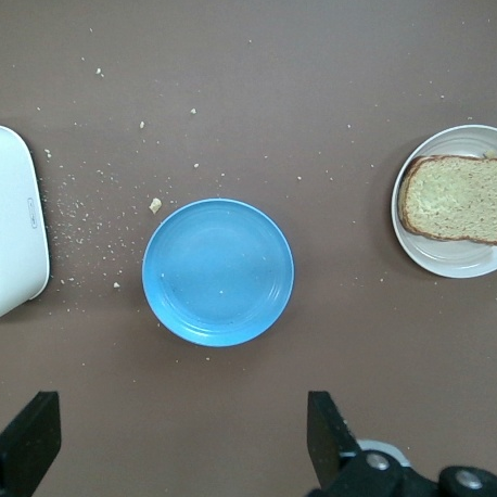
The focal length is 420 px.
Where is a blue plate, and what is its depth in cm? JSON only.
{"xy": [219, 271], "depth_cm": 56.9}
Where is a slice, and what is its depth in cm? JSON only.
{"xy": [453, 195], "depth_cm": 54.1}
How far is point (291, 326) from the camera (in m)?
0.587
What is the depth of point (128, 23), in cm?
52.8
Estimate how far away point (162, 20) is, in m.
0.528
